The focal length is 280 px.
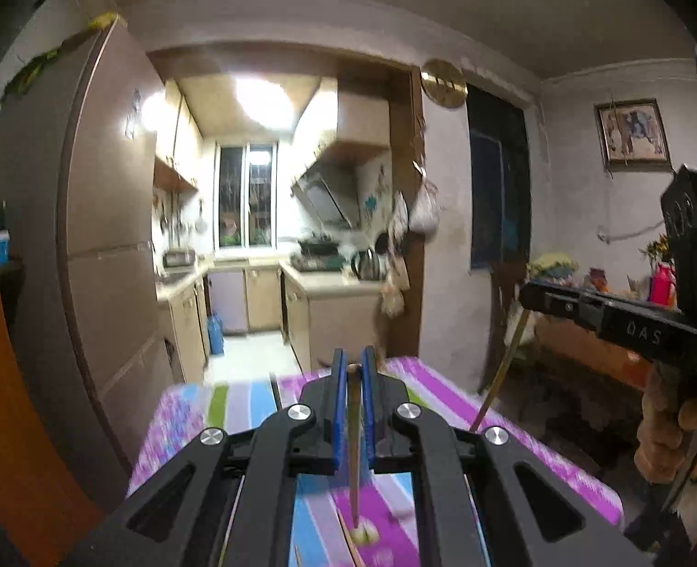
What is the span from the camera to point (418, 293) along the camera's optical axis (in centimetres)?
151.2

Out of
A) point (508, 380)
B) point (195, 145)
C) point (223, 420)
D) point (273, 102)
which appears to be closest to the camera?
point (223, 420)

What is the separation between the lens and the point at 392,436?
0.071m

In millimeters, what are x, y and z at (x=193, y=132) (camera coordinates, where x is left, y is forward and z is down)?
(1517, 2164, -1467)

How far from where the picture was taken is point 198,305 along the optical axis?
2053 millimetres

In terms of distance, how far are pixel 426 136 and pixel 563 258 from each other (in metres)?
1.346

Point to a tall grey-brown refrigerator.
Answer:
[104,242]

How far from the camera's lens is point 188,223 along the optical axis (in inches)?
111.73

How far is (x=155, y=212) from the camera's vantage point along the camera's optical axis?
228.0 cm

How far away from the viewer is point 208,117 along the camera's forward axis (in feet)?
7.319

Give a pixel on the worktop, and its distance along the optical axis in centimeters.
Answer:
[242,399], 62.5 centimeters

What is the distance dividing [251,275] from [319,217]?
3.014 feet

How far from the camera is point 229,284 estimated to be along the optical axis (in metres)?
2.738

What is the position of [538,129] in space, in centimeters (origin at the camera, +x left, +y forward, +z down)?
(-158.5, 171.0, -130.9)

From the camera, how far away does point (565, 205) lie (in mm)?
1708

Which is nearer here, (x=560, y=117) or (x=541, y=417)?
(x=541, y=417)

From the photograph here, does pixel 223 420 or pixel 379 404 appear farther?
pixel 223 420

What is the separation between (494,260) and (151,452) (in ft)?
6.708

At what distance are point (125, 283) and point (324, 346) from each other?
119.3cm

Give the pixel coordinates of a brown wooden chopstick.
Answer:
[355,445]
